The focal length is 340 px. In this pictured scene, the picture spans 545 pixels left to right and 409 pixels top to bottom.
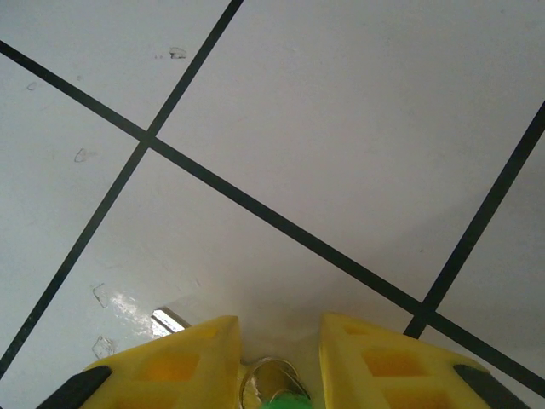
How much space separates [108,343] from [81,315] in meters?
0.013

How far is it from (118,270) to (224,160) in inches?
1.93

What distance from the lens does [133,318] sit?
0.105m

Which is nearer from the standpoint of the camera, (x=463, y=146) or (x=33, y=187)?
(x=463, y=146)

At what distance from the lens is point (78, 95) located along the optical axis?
118 millimetres

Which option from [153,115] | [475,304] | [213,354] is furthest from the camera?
[153,115]

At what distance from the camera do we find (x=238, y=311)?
0.327 feet

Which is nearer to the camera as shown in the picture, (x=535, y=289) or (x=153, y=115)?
(x=535, y=289)

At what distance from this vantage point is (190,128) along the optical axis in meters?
0.110

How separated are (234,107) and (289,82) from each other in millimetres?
19

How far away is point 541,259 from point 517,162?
2.7 cm

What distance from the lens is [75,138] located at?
0.116m

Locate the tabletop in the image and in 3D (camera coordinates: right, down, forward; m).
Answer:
[341, 128], at (0.021, -0.024, 0.102)

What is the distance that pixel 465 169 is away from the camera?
3.71 inches

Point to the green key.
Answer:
(285, 400)

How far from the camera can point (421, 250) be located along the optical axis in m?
0.094

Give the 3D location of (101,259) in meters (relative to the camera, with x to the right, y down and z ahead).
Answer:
(-0.056, 0.017, 0.109)

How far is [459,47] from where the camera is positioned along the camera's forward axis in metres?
0.099

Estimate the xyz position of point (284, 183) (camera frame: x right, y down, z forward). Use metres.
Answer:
(0.004, -0.007, 0.102)
